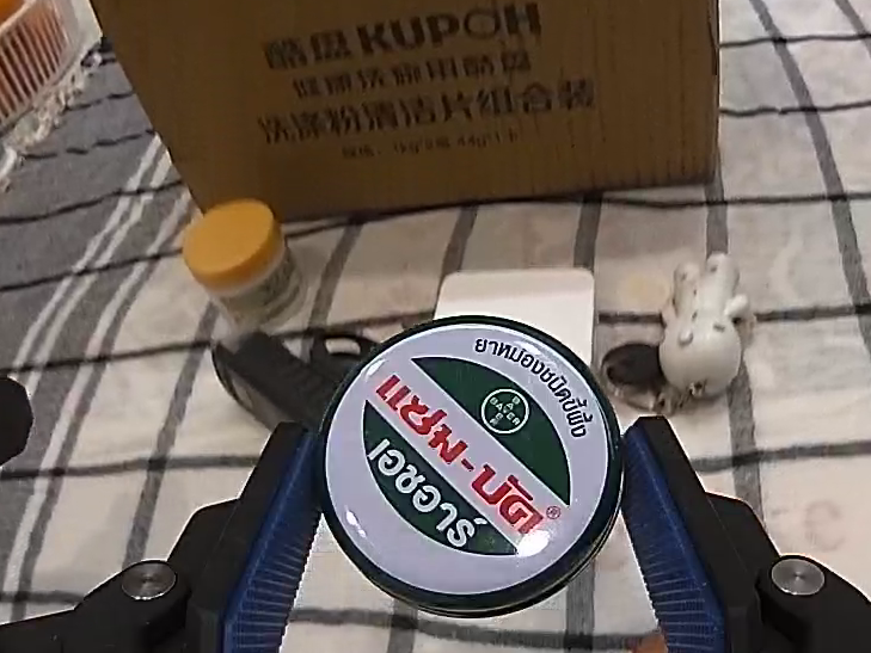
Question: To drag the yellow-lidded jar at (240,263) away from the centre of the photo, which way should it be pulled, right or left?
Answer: left

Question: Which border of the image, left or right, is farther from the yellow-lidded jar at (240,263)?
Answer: right

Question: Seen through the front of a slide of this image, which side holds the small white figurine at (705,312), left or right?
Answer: right

